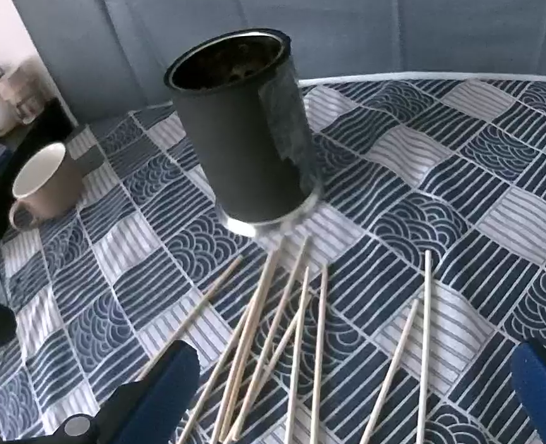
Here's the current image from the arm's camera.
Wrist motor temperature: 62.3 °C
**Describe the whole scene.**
Several thin, light-coloured sticks lie on a patterned cloth in front of a tall dark container. A mug stands off to the left, and a plain grey surface rises behind the cloth. Parts of a gripper show at the lower edges.

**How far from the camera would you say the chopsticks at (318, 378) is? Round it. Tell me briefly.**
11 inches from the camera.

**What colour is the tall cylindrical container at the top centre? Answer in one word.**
Black

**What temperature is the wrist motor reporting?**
62.3 °C

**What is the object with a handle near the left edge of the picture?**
It is a mug.

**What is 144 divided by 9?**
It is 16.

